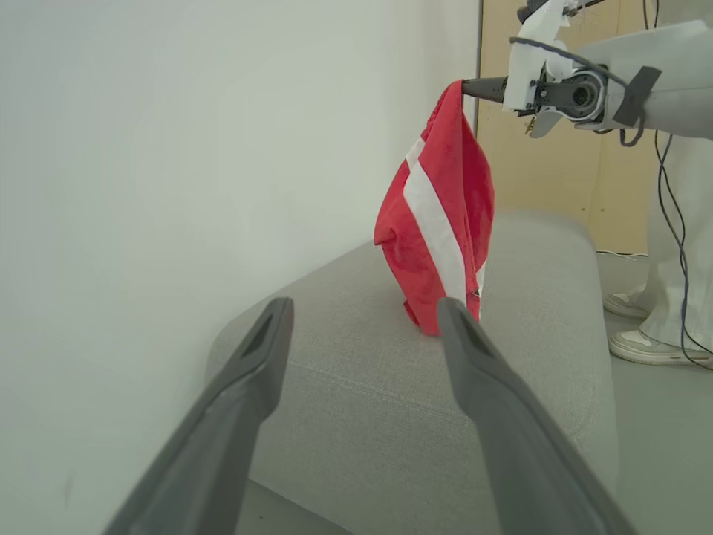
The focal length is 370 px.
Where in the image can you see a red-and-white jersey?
(437, 215)

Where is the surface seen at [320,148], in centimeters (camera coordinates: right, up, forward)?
(-7.2, 24.1, 73.7)

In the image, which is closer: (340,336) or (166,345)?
(340,336)

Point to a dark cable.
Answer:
[684,264]

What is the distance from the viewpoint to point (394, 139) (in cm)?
100.0

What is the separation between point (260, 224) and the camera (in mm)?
645

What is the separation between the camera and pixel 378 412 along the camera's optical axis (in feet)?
1.317

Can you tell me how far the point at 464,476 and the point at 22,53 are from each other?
1.954 feet

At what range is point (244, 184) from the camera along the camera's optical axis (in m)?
0.600

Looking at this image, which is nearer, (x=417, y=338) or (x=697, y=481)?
(x=417, y=338)

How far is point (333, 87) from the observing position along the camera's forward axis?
2.399 ft

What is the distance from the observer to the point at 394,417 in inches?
15.41

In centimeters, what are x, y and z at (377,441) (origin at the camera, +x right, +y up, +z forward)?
(2.3, -18.8, 39.7)

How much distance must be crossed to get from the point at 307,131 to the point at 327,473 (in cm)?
57.1

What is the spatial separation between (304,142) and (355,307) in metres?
0.355

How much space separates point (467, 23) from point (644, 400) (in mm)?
1459

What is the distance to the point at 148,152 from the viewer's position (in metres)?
0.465

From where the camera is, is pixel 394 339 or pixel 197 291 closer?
pixel 394 339

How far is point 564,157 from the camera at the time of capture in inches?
63.01
